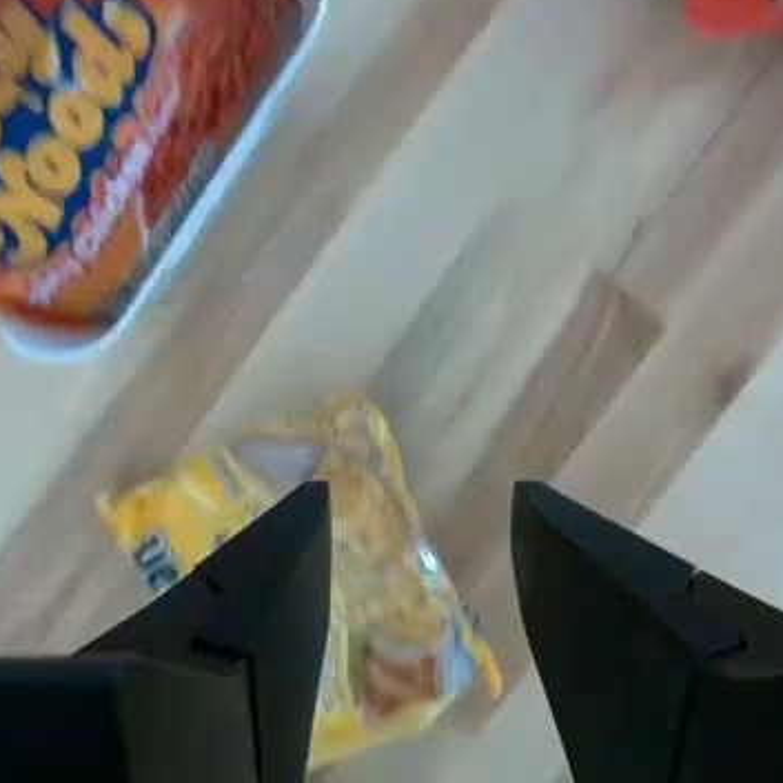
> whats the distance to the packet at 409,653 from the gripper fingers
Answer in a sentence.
The gap is 0.172 m.
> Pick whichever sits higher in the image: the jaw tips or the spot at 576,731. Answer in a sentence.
The jaw tips are higher in the image.
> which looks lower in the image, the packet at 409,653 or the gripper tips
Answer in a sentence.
The packet at 409,653 is lower in the image.
